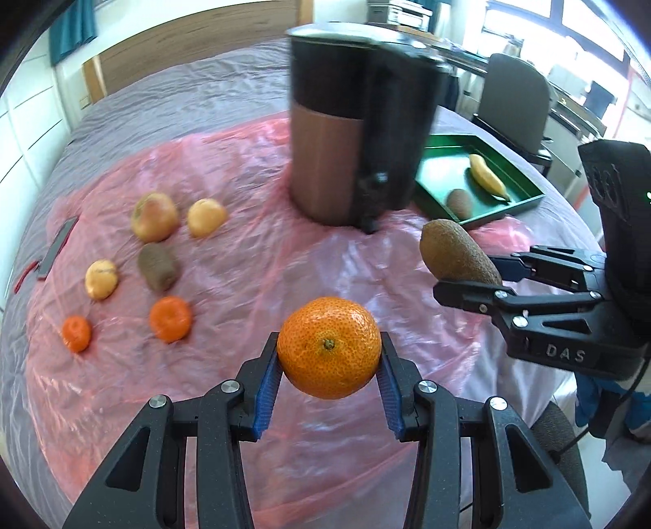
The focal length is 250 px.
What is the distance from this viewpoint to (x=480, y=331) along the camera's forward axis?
0.22 metres

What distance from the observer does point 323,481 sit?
0.15 metres

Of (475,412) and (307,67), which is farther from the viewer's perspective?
(307,67)

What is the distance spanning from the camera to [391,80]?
13.1cm

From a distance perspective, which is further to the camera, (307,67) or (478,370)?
(478,370)

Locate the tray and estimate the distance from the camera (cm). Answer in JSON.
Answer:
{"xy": [441, 171], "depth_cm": 38.6}

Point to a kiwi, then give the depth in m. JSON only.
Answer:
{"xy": [156, 267], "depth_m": 0.238}

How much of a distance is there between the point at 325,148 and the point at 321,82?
7.2 cm

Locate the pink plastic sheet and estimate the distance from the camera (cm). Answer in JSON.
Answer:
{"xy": [252, 285], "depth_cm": 24.7}

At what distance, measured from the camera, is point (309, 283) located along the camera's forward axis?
9.74 inches

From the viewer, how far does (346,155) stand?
0.23 m

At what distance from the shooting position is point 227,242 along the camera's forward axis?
0.28 meters

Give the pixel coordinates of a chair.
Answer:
(514,101)

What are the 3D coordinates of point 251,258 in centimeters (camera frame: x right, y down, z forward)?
(-8.4, -1.9, 26.9)

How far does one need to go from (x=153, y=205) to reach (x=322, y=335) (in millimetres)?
311

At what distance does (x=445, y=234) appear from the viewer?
0.15 meters

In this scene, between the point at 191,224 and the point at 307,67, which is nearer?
the point at 307,67

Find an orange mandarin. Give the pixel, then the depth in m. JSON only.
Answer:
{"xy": [329, 346], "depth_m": 0.090}

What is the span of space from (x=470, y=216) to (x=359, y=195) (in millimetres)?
161

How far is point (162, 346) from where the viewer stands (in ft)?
0.67

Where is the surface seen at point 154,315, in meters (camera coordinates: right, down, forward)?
(-0.172, 0.040, 0.206)

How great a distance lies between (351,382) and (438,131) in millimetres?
609
